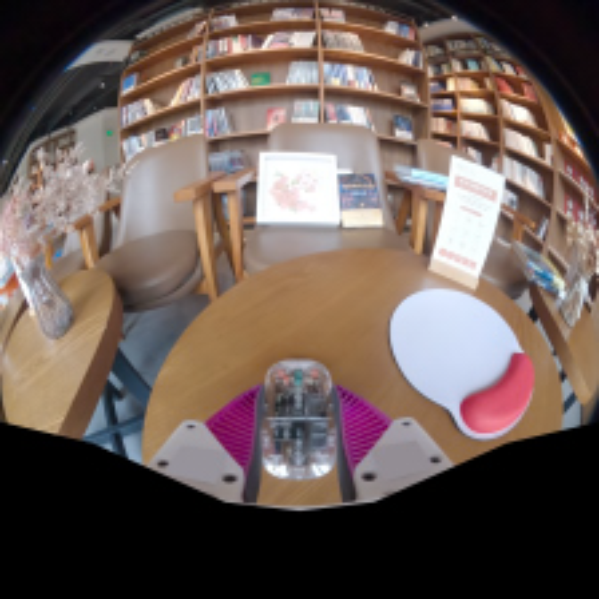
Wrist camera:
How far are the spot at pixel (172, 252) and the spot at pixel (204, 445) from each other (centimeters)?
That's roughly 74.2 cm.
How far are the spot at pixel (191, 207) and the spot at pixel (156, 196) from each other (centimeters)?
That's roughly 18.9 cm.
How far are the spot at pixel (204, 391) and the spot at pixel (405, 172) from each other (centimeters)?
That's roughly 76.1 cm.
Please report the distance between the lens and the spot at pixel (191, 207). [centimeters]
It's roughly 83.6 cm from the lens.
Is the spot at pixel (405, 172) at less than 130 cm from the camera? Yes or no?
yes
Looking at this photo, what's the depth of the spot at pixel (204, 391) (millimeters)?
212 mm, roughly.
